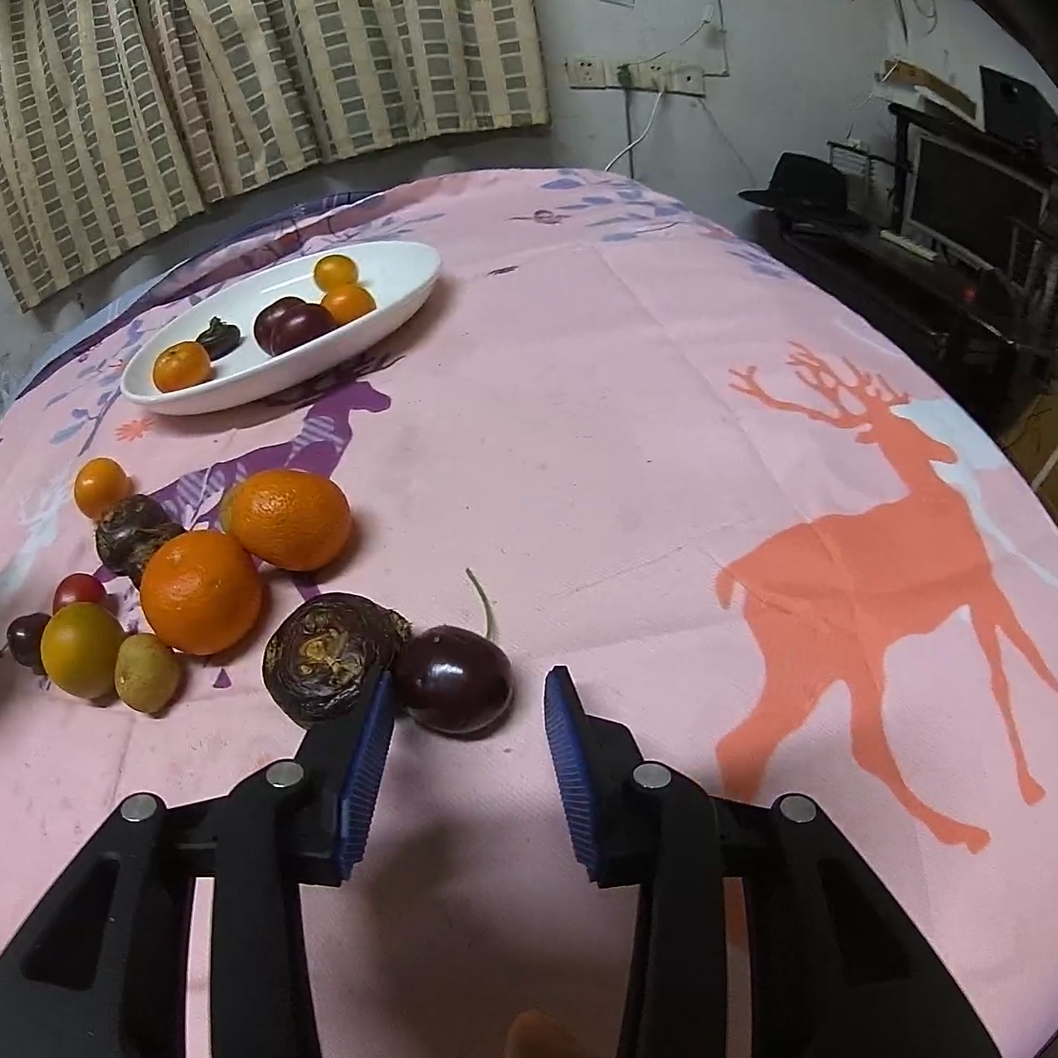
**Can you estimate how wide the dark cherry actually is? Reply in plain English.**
The real-world width of the dark cherry is close to 0.030 meters.

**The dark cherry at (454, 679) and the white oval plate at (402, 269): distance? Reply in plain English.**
The distance of the dark cherry from the white oval plate is about 0.354 meters.

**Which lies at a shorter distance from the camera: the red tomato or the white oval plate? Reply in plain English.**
Out of the red tomato and the white oval plate, closest to the camera is the red tomato.

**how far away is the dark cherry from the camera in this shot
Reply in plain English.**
The depth of the dark cherry is 0.116 meters.

